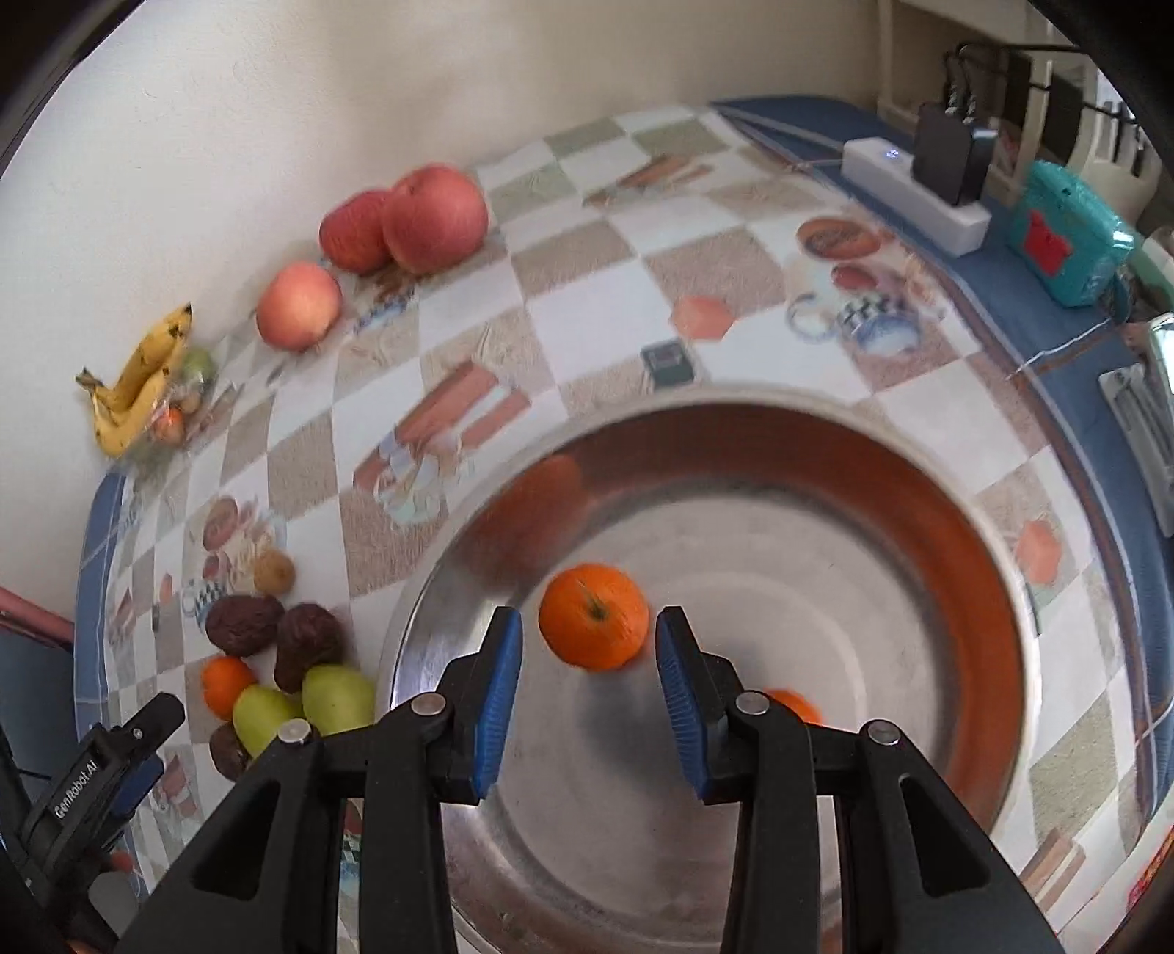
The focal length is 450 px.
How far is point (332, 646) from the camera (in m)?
0.173
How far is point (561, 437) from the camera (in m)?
0.157
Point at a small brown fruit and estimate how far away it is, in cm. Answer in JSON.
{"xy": [242, 624], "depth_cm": 18.3}
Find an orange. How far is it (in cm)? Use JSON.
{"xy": [593, 614], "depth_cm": 13.1}
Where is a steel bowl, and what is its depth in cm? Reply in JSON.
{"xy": [817, 551], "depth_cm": 15.1}
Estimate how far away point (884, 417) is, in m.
0.162
